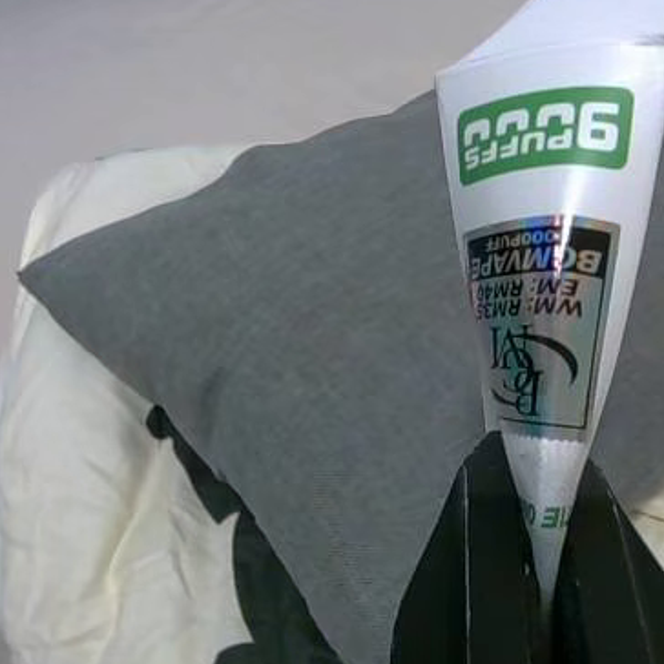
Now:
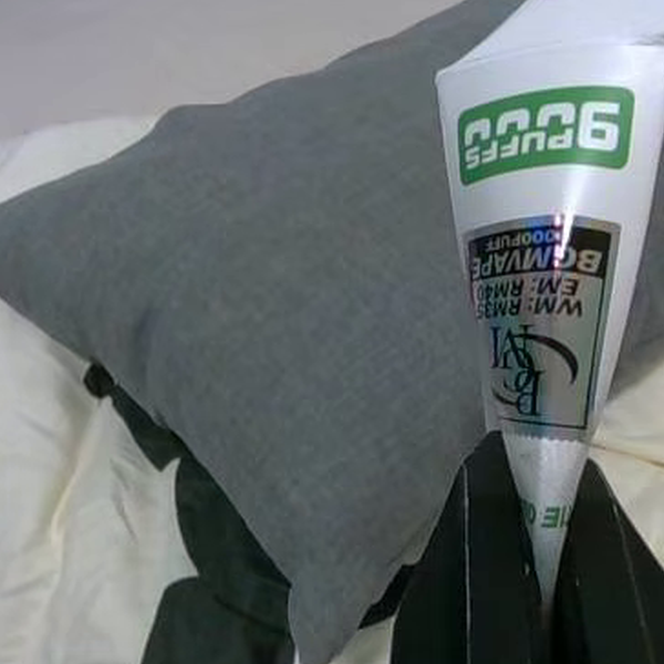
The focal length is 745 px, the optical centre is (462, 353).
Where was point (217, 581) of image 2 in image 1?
[272, 649]
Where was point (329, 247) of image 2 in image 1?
[406, 317]
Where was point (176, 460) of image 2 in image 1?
[234, 515]
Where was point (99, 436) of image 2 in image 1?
[158, 483]
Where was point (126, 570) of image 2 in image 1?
[181, 628]
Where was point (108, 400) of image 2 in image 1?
[168, 443]
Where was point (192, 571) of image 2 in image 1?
[246, 637]
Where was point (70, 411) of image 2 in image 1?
[131, 454]
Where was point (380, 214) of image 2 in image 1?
[460, 282]
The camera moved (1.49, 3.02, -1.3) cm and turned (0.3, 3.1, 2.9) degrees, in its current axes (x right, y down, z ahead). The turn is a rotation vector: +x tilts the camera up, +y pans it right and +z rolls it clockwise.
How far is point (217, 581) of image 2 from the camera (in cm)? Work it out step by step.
In image 1: (272, 649)
Lens distortion: small
Without the rotation = (272, 649) rotated by (-0.3, -3.1, -2.9) degrees = (244, 668)
Disparity in y = 668 - 581 = 87 px
Pixels from centre = 668 - 353 = 315 px
Depth = (focal length * move down - pixels from centre * move ahead) / disparity = (745 * 3.02 - 315 * (-1.3)) / 87 = (2249.9 - (-409.5)) / 87 = 2659.4 / 87 = 30.6 cm
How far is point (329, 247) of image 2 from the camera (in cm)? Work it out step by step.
In image 1: (406, 317)
Lens distortion: small
Without the rotation = (406, 317) rotated by (-0.3, -3.1, -2.9) degrees = (364, 325)
Disparity in y = 325 - 247 = 78 px
Pixels from centre = 325 - 353 = -28 px
Depth = (focal length * move down - pixels from centre * move ahead) / disparity = (745 * 3.02 - (-28) * (-1.3)) / 78 = (2249.9 - 36.4) / 78 = 2213.5 / 78 = 28.4 cm
